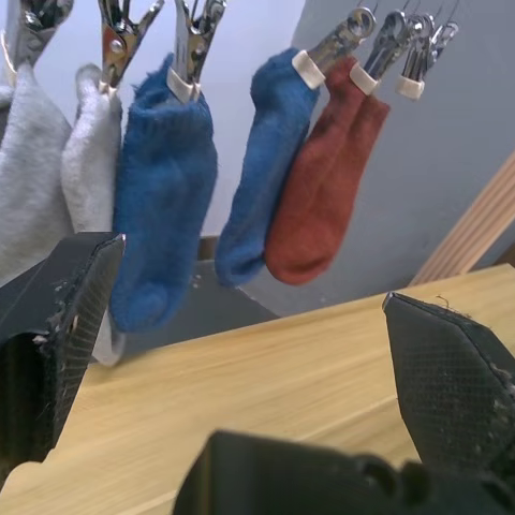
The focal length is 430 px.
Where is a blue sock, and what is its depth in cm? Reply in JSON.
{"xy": [285, 102], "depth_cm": 28.9}
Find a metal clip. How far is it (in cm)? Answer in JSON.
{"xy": [356, 27], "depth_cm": 25.7}
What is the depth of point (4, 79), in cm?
18.9
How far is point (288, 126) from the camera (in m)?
0.295
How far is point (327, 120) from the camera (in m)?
0.304
